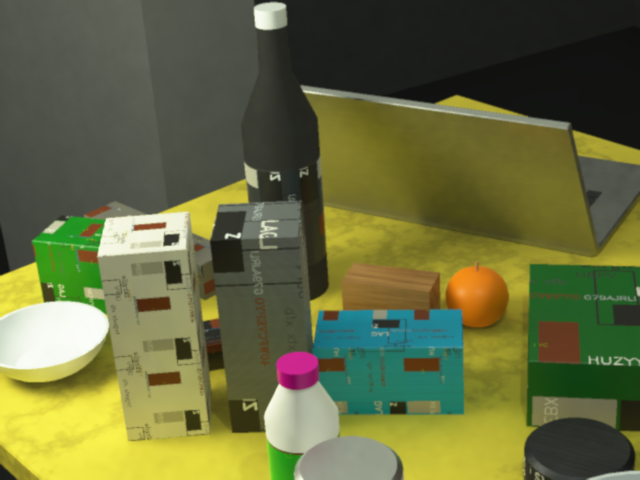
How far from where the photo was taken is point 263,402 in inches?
40.01

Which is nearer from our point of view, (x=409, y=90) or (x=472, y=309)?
(x=472, y=309)

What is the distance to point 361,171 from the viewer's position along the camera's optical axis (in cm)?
132.6

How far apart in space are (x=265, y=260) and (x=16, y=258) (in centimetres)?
190.5

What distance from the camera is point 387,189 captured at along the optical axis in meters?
1.336

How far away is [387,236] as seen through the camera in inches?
53.07

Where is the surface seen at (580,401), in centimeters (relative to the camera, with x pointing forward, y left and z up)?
(99.4, -21.7, -13.4)

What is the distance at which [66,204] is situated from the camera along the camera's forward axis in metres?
2.435

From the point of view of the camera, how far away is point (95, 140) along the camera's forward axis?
2239 millimetres

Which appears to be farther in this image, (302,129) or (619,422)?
(302,129)

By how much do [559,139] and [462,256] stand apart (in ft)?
0.713

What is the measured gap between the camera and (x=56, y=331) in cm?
118.3

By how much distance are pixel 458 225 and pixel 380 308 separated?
0.225m

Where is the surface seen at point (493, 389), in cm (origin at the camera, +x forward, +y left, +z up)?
(106.7, -15.5, -13.4)

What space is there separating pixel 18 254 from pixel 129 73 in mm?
824

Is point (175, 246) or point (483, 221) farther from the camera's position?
point (483, 221)

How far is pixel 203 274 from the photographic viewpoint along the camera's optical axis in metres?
1.230
